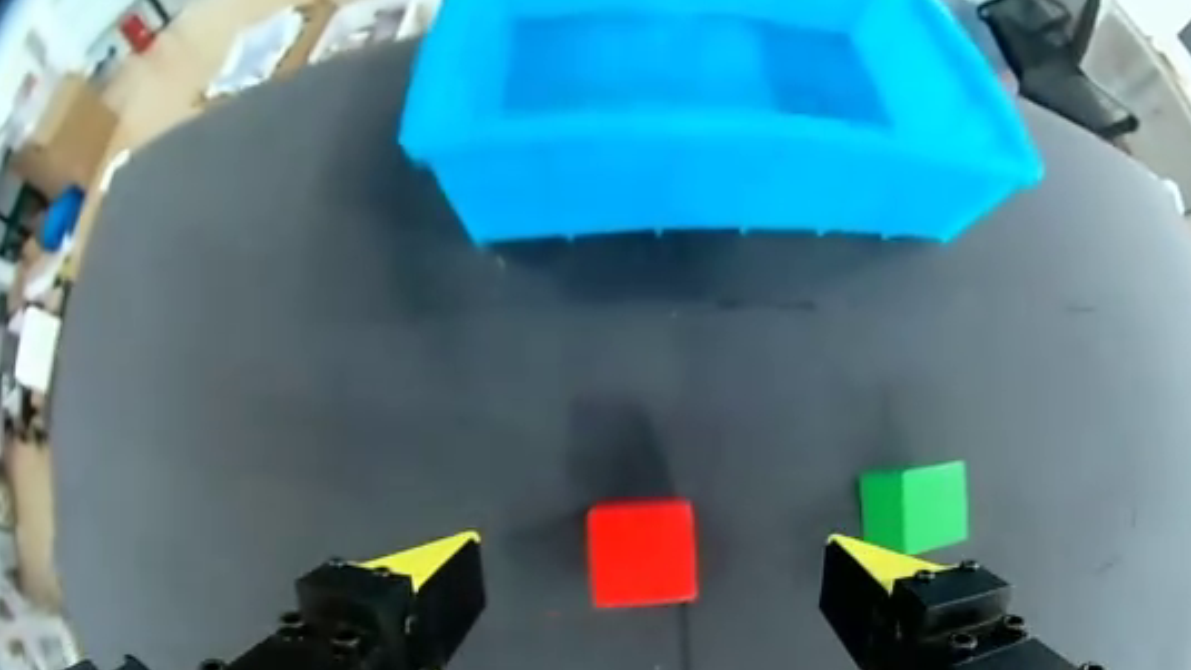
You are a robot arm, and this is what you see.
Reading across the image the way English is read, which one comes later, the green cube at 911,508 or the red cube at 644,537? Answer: The green cube.
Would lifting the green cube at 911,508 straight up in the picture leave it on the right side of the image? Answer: Yes.
